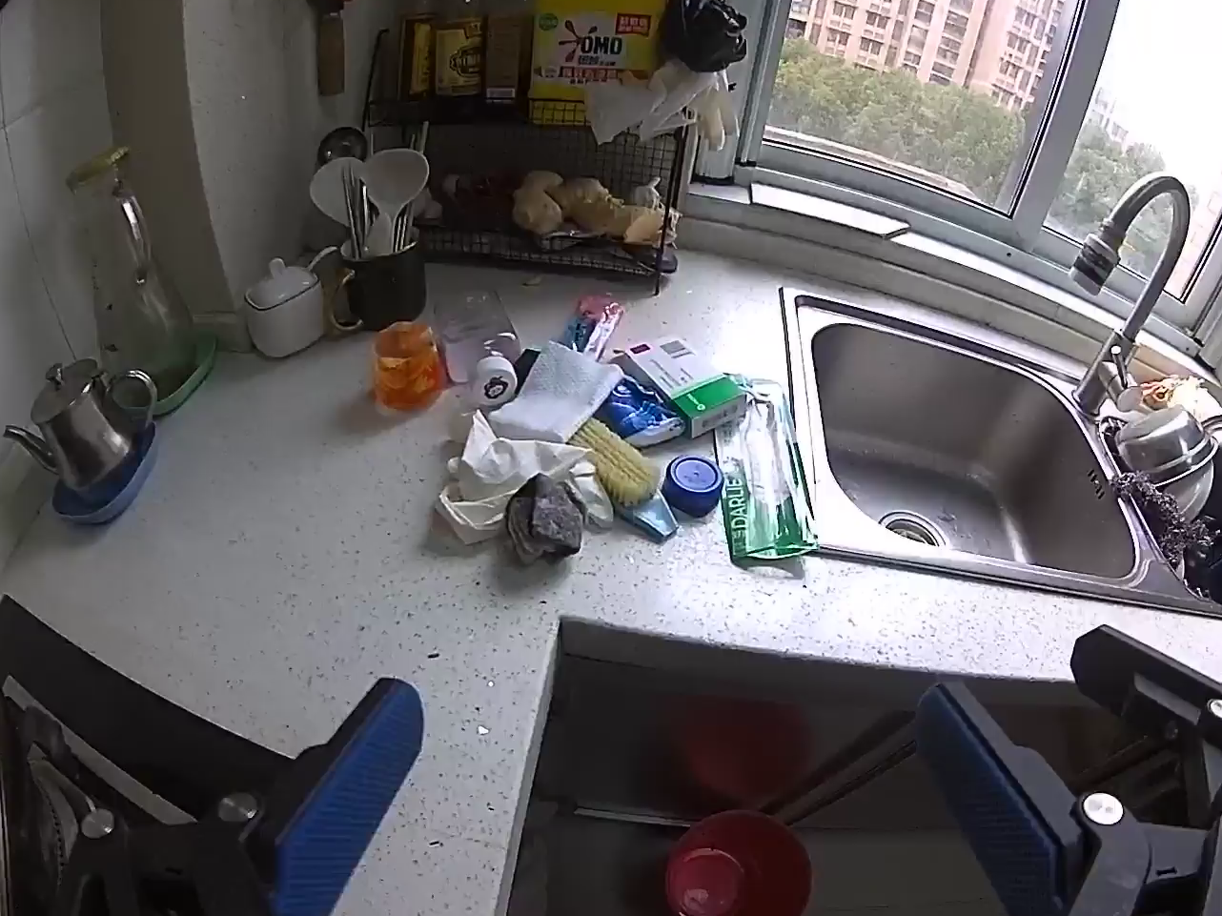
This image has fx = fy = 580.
To place the red bowl @ column 738, row 878 at the steel sink @ column 971, row 444, the robot would have to move it horizontally to the right in the image.
the depth move for the steel sink @ column 971, row 444 to reach the grey wad, relative to the camera, is closer
For the red bowl @ column 738, row 878 to end up where the utensil cup @ column 385, row 282 is, the camera-frame move is 16 in left, 33 in up and 14 in back.
